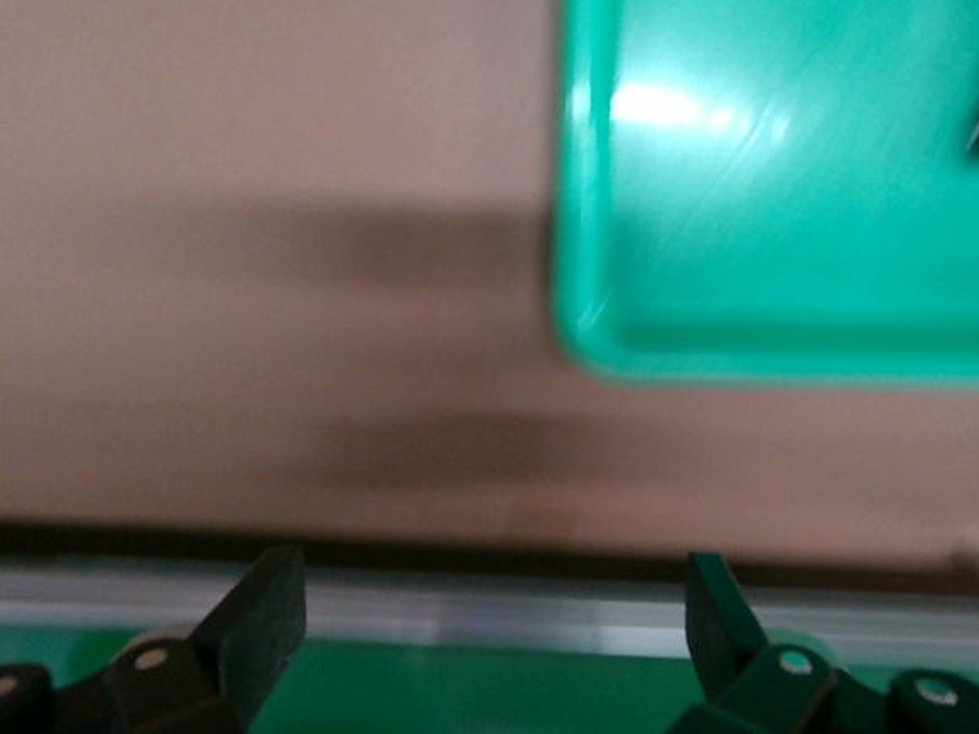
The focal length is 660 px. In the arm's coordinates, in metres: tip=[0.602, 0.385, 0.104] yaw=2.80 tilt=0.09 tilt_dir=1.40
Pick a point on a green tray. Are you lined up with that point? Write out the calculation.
Green tray: pixel (782, 215)
Spot straight below the gripper: (511, 422)
Offset right in the image ≈ 0.107 m
Offset up in the image ≈ 0.083 m
Image right, in the arm's axes = (cos(yaw), sin(yaw)) = (cos(2.80), sin(2.80)) = (-0.942, 0.335)
Image up, in the arm's axes = (-sin(yaw), cos(yaw)) = (-0.335, -0.942)
Move = offset right × image right + offset up × image up = 0.107 × (-0.942, 0.335) + 0.083 × (-0.335, -0.942) = (-0.129, -0.042) m
Goal = tip + move = (0.602, 0.385) + (-0.129, -0.042) = (0.473, 0.343) m
Distance to move = √((-0.129)² + (-0.042)²) = 0.136 m
Lined up (within 0.02 m)? 0.136 ≥ 0.02, so no
